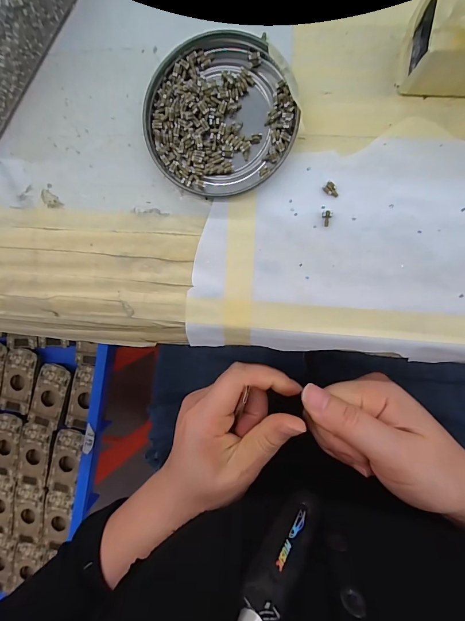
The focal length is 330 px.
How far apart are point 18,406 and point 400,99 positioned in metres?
0.60

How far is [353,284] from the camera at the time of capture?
17.5 centimetres

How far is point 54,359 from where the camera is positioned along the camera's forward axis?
0.51 meters

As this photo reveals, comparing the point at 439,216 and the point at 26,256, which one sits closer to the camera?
the point at 439,216

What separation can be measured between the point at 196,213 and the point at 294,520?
0.568ft

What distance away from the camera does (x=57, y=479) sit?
20.22 inches

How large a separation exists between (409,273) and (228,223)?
0.10 m

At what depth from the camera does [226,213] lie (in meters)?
0.18

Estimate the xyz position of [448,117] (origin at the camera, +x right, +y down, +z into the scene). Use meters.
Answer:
(0.107, -0.095, 0.163)

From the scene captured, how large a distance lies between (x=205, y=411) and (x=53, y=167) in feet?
0.56

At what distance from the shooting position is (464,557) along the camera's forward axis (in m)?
0.17

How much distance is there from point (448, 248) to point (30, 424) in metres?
0.59

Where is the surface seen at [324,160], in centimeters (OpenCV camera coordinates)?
(4.8, -7.8, 17.2)

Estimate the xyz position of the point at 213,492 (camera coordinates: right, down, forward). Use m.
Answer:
(-0.012, 0.112, 0.205)

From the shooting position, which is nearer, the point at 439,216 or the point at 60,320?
the point at 439,216

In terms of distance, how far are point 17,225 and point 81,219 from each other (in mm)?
42

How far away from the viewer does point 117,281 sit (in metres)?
0.18

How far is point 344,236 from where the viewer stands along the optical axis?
17.4 centimetres

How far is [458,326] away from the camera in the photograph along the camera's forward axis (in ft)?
0.56

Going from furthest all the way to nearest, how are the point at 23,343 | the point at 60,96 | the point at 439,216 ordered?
1. the point at 23,343
2. the point at 60,96
3. the point at 439,216

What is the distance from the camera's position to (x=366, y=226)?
172mm

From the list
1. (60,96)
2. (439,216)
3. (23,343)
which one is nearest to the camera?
(439,216)

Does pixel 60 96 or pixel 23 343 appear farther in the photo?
pixel 23 343
